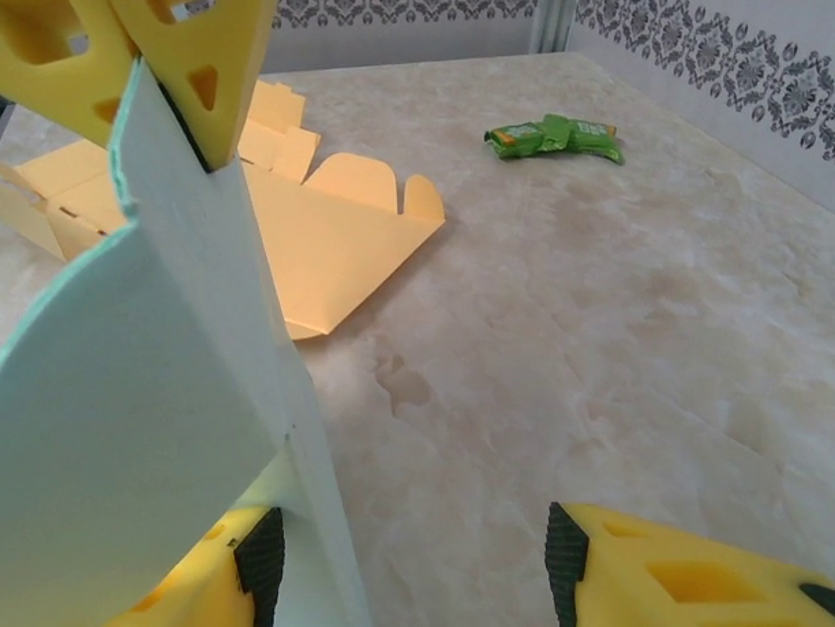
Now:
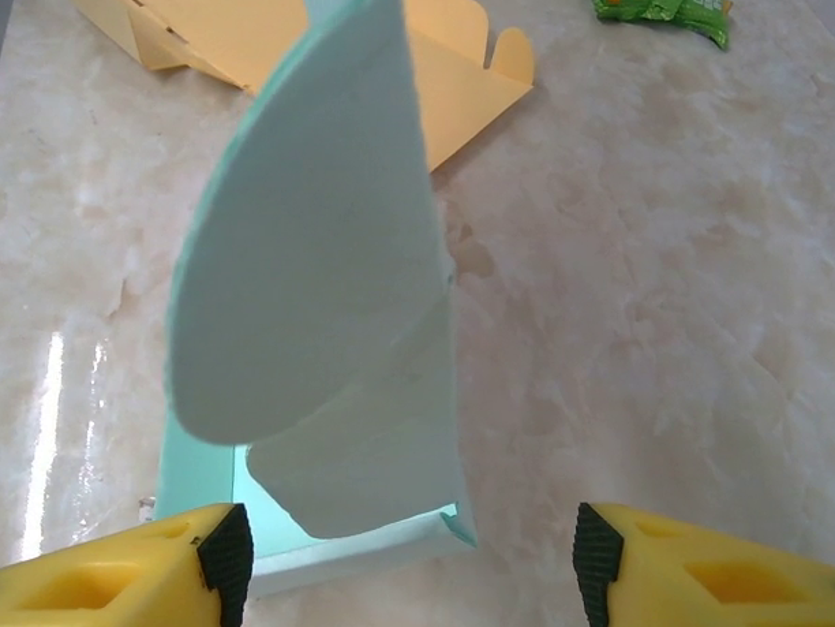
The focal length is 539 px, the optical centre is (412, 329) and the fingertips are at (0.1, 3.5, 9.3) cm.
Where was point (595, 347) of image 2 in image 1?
[552, 455]
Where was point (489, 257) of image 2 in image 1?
[424, 383]
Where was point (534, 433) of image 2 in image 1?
[499, 565]
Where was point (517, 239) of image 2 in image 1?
[451, 360]
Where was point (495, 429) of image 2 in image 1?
[454, 568]
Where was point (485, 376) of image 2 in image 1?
[434, 509]
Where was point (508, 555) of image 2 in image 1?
out of view
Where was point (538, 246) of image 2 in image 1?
[474, 363]
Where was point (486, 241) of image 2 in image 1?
[419, 367]
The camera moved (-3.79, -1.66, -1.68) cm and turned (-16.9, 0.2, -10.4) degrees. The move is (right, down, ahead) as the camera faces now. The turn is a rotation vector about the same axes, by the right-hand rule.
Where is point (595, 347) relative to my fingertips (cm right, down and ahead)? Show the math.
In image 1: (552, 455)
Lens distortion: small
Corrected for the turn = (552, 455) rotated by (16.9, -0.2, 10.4) degrees = (536, 317)
Shift in x = 536 - 595 = -59 px
Pixels from centre = 536 - 412 = 124 px
Depth = (focal length * move right - pixels from centre * move ahead) / shift = (539 * (-3.79) - 124 * (-1.68)) / (-59) = (-2042.81 - (-208.32)) / (-59) = -1834.49 / (-59) = 31.1 cm
Right of the camera = (x - centre x) * depth / focal length = (595 - 412) * 31.1 / 539 = 10.6 cm
Down from the camera = (y - centre y) * depth / focal length = (347 - 329) * 31.1 / 539 = 1.0 cm
Offset = (right, down, depth) - fingertips = (10.6, 1.0, 31.1) - (0.1, 3.5, 9.3) = (10.5, -2.5, 21.8) cm
Between the fingers? no
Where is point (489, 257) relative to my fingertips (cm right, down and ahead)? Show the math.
In image 1: (424, 383)
Lens distortion: small
Corrected for the turn = (424, 383) rotated by (16.9, -0.2, 10.4) degrees = (427, 225)
Shift in x = 427 - 489 = -62 px
Pixels from centre = 427 - 412 = 15 px
Depth = (focal length * move right - pixels from centre * move ahead) / shift = (539 * (-3.79) - 15 * (-1.68)) / (-62) = (-2042.81 - (-25.2)) / (-62) = -2017.61 / (-62) = 32.5 cm
Right of the camera = (x - centre x) * depth / focal length = (489 - 412) * 32.5 / 539 = 4.6 cm
Down from the camera = (y - centre y) * depth / focal length = (257 - 329) * 32.5 / 539 = -4.3 cm
Offset = (right, down, depth) - fingertips = (4.6, -4.3, 32.5) - (0.1, 3.5, 9.3) = (4.5, -7.8, 23.2) cm
Between the fingers? no
